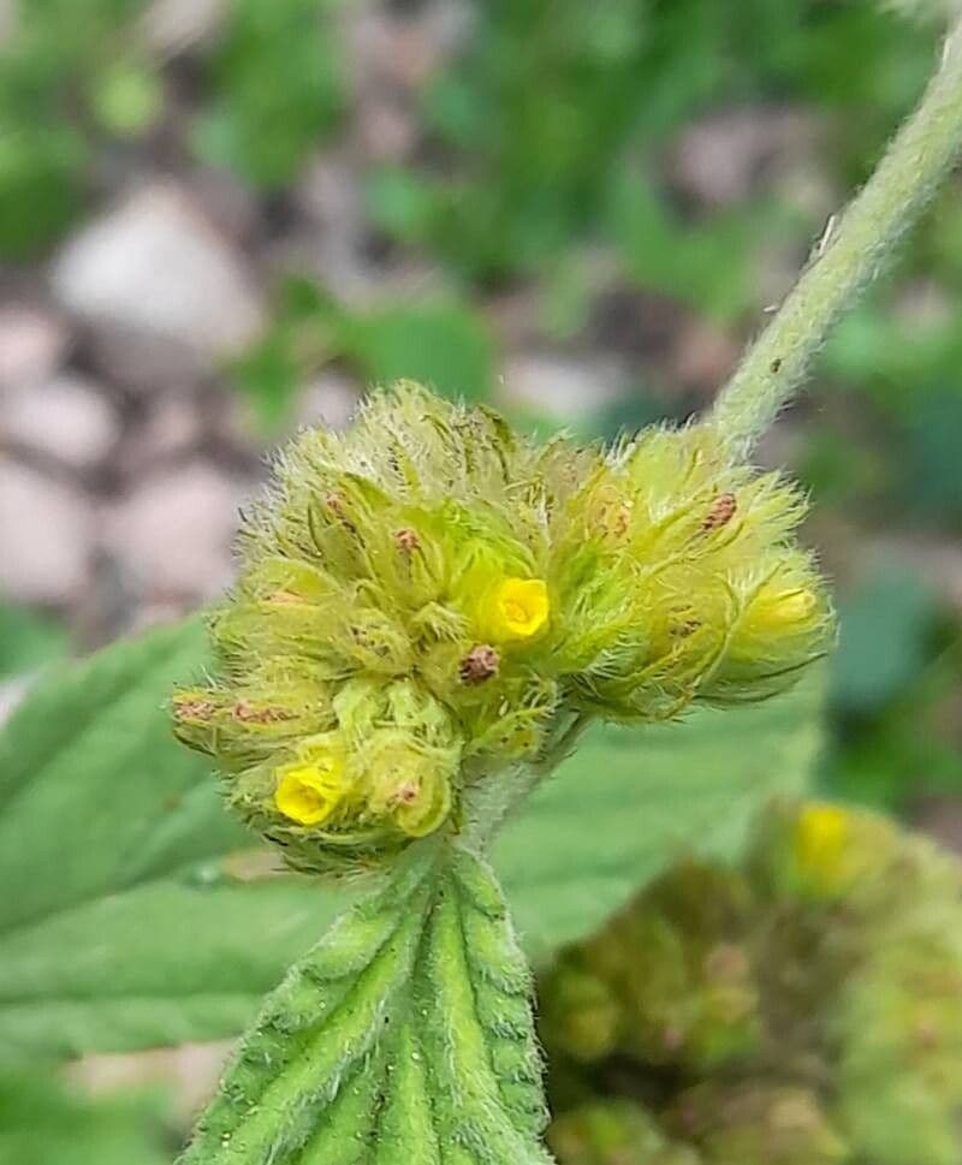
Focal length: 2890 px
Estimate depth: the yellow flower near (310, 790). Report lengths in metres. 0.125
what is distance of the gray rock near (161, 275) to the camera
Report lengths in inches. 16.5
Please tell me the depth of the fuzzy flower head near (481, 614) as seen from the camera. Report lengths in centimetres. 12.8
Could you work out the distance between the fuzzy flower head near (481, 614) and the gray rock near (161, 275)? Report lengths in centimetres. 29.9
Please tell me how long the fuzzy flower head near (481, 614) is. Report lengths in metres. 0.029
